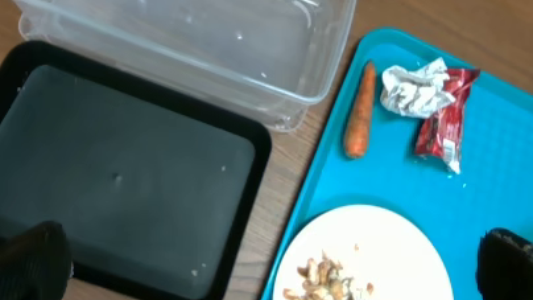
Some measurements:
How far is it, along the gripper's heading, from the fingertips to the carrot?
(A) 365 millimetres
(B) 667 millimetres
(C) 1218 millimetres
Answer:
(A)
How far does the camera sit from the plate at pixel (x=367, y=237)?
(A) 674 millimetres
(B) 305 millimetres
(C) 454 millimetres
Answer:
(C)
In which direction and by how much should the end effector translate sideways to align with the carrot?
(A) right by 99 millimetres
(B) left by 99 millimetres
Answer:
(A)
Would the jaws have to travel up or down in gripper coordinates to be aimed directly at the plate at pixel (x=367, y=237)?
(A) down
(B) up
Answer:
(A)
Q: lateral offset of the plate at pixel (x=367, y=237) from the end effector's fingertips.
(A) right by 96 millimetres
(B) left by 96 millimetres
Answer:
(A)
